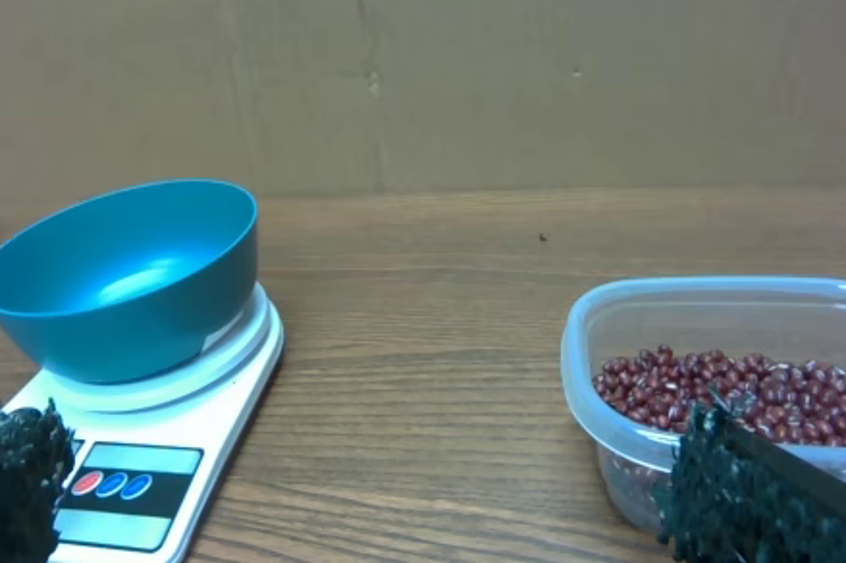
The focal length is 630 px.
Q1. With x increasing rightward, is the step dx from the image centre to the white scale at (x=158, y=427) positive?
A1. no

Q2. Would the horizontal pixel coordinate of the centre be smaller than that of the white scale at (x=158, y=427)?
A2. no

